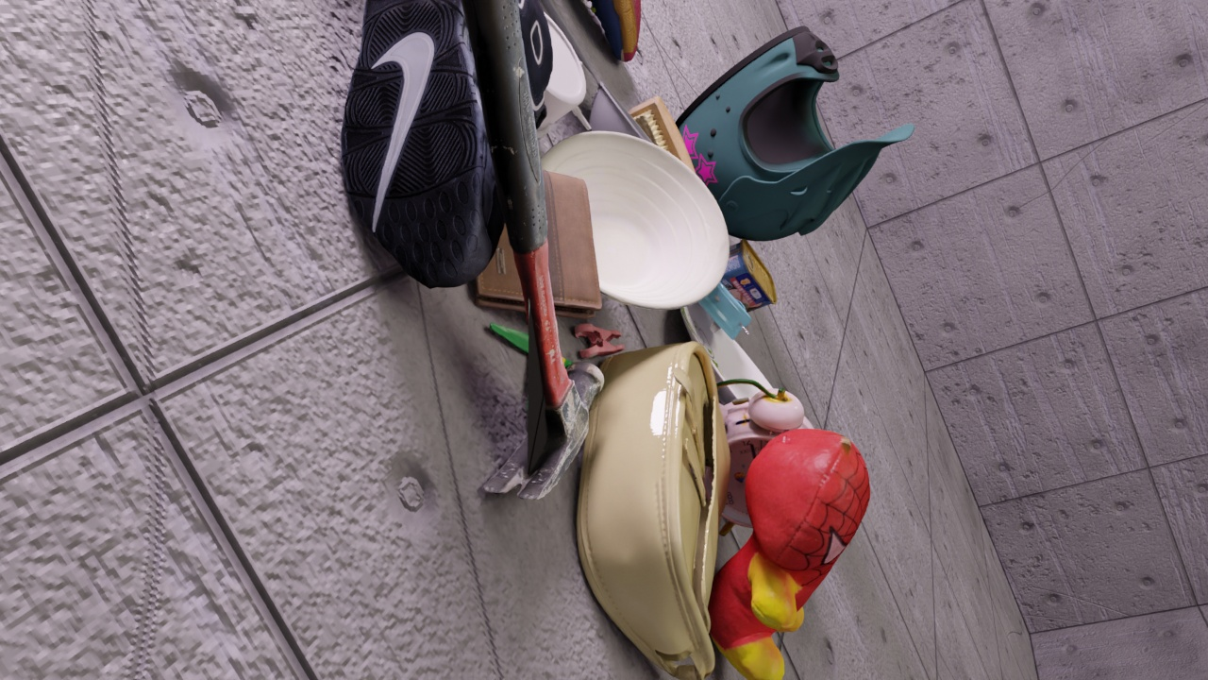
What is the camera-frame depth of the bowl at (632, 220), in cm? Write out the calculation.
Opposite edges: (604, 131), (686, 305)
True size parallel to the image plane ≈ 16.2 cm
Size in pixels = √((686 - 604)² + (305 - 131)²) = 192 px
Focal length ≈ 870 px
Distance = focal length · true size / size in pixels = 870 · 16.2 / 192 = 73.4 cm
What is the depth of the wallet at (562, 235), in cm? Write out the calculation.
Opposite edges: (557, 173), (557, 315)
True size parallel to the image plane ≈ 10.3 cm
Size in pixels = 315 - 173 = 142 px
Distance = focal length · true size / size in pixels = 870 · 10.3 / 142 = 63.1 cm
